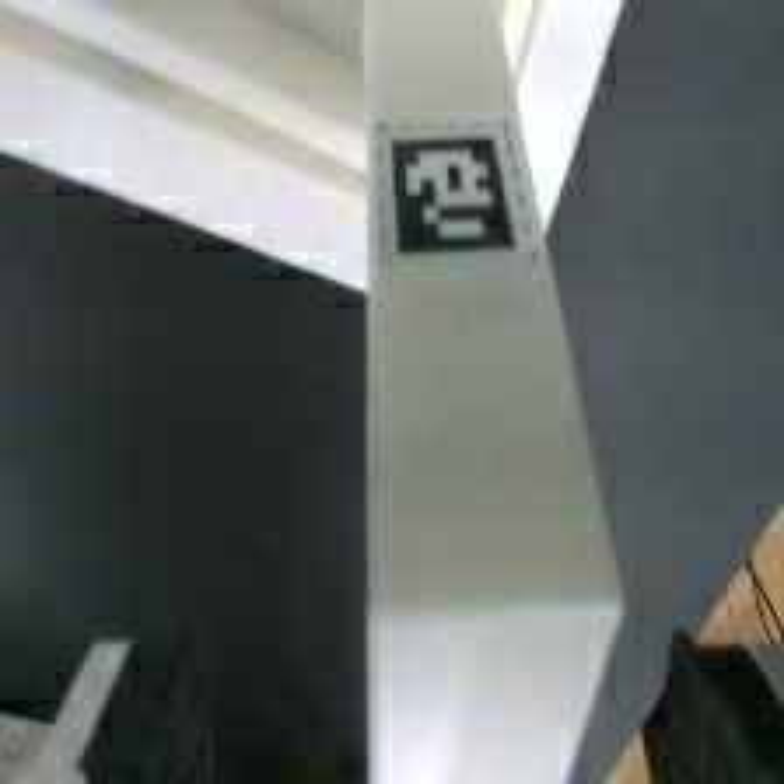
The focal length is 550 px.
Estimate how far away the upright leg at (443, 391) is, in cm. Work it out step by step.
Actual size ≈ 3.0 cm
Edges: (370, 392), (577, 391)
Size in the image = √((577 - 370)² + (392 - 391)²) = 207 px
Distance from the camera = focal length × actual size / size in the image = 550 × 3.0 / 207 = 8.0 cm
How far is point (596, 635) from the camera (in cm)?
6.7
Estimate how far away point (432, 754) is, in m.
0.08
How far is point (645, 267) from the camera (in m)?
0.22
